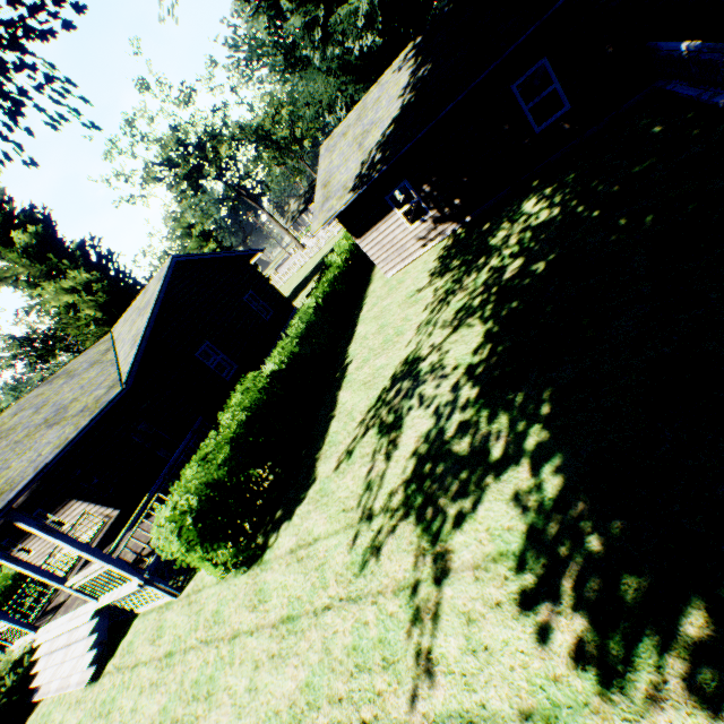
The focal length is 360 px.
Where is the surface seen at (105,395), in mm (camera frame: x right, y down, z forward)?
(-7388, 962, 10438)

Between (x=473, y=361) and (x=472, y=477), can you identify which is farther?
(x=473, y=361)

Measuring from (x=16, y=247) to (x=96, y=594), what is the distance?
22.9 m

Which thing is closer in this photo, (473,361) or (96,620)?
(473,361)

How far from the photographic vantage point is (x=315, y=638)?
5.50m

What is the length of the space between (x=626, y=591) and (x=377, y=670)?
306 cm

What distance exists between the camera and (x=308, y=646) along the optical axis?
549cm

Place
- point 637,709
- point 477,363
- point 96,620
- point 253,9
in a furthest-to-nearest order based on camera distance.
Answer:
point 253,9
point 96,620
point 477,363
point 637,709

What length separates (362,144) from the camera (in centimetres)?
1387

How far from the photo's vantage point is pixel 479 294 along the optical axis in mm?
9227

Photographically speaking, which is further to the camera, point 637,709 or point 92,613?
point 92,613

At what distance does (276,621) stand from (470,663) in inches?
151

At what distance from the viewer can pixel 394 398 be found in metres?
8.66

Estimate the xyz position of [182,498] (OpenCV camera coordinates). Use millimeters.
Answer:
(-3889, 2957, 7852)

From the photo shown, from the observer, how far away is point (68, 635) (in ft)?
35.4

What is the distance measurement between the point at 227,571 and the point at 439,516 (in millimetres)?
5261

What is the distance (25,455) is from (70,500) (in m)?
10.2

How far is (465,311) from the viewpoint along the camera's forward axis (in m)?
9.12

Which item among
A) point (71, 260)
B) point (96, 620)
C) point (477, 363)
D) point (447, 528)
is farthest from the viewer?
point (71, 260)

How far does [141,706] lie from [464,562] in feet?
25.4

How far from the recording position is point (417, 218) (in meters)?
19.2

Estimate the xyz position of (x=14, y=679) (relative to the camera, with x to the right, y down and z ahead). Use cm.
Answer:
(-1098, 1001, 1142)

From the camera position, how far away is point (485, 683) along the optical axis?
3.66 m
